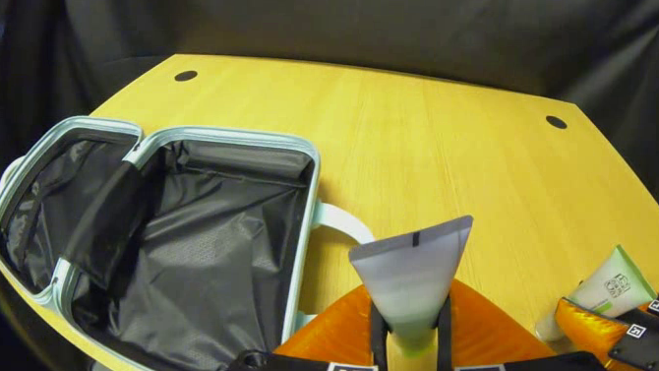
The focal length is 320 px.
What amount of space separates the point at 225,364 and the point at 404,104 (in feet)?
1.746

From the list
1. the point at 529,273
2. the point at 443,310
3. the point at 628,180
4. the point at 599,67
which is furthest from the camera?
the point at 599,67

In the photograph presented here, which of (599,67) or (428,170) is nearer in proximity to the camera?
(428,170)

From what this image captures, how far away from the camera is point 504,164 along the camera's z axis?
42.5cm

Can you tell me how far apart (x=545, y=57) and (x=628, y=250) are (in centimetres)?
53.3

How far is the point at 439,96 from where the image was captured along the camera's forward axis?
58.1 cm

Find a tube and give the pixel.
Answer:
[411, 277]

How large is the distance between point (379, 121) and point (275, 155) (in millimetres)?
221

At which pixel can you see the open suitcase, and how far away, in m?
(184, 257), 0.309 m

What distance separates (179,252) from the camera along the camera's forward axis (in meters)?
0.312

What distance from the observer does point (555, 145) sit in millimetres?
464

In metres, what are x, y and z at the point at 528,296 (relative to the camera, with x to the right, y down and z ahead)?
(0.194, 0.139, 0.260)

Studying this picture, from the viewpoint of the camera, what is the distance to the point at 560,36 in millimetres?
492

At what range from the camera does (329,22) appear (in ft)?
1.931

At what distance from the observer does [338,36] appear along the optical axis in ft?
2.009

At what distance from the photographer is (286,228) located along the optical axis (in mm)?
342

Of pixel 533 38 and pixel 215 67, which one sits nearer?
pixel 533 38

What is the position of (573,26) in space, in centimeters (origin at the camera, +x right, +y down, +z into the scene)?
(52.5, -41.1, 46.1)

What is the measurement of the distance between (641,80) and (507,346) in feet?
3.006
